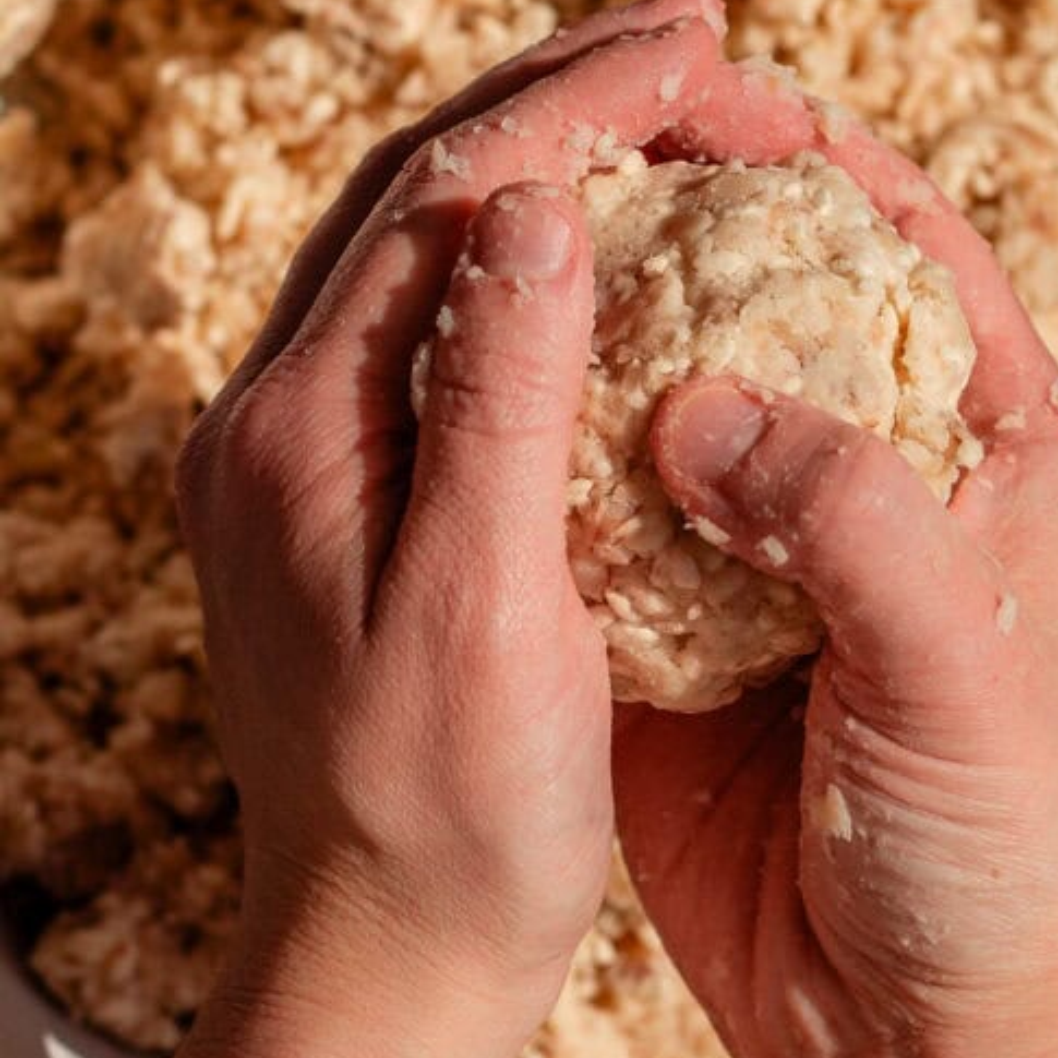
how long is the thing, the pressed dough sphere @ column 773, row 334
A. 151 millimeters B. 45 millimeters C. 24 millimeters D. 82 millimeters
D
